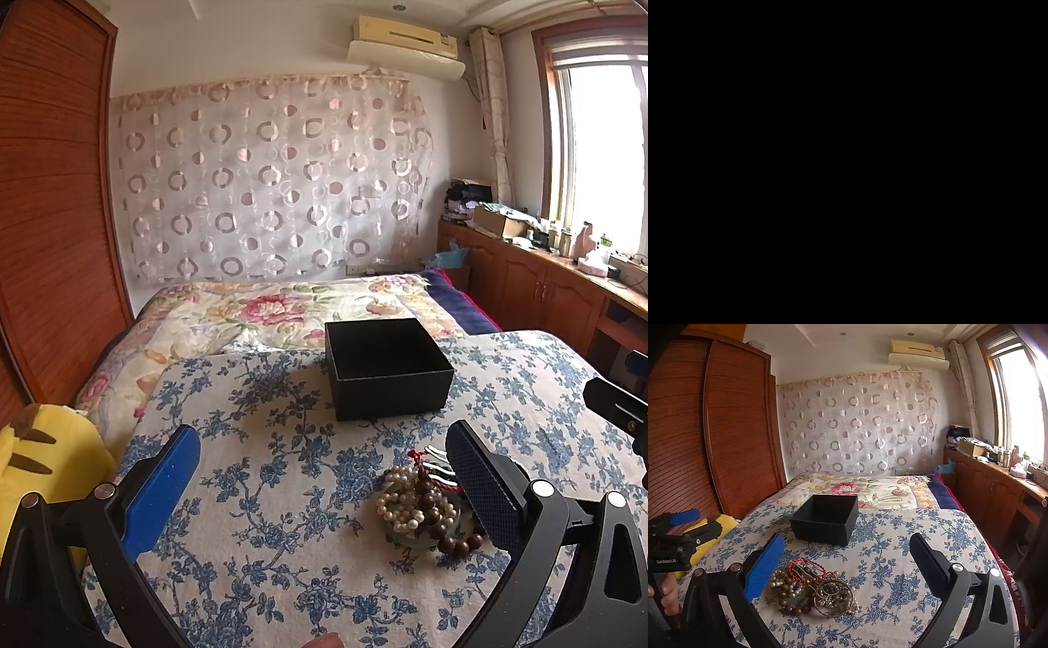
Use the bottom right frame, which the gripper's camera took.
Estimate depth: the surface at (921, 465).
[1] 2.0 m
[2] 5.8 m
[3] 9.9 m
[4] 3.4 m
[1] 2.0 m
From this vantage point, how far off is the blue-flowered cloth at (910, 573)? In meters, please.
0.2 m
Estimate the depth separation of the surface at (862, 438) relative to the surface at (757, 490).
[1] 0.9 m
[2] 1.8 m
[1] 0.9 m
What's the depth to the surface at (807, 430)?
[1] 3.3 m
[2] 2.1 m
[2] 2.1 m
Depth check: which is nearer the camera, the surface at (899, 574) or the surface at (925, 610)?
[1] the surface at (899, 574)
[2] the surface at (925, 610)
[2] the surface at (925, 610)
